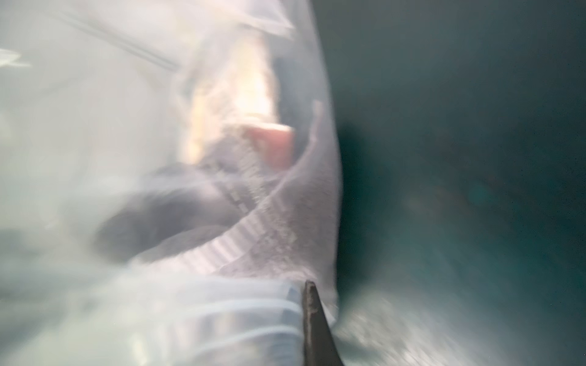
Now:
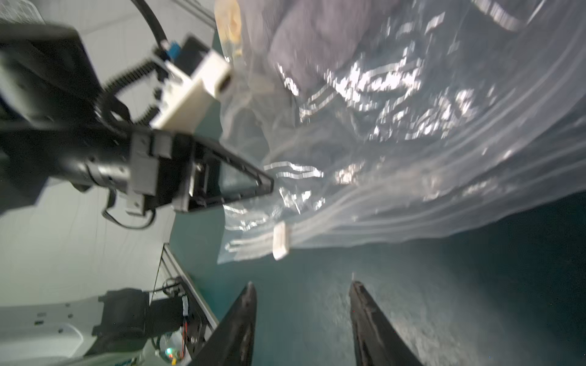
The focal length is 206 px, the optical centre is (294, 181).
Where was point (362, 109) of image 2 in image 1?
moved
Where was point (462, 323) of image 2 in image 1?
out of view
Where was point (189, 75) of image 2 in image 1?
moved
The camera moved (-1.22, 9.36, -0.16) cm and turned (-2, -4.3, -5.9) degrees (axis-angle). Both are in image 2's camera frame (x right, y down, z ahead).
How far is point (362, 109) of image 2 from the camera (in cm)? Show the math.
Same point in image 1: it moved, so can't triangulate
Depth by eye ~ 18.5 cm
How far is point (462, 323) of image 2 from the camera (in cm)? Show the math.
Same point in image 1: out of view, so can't triangulate
Depth by eye ~ 13.1 cm
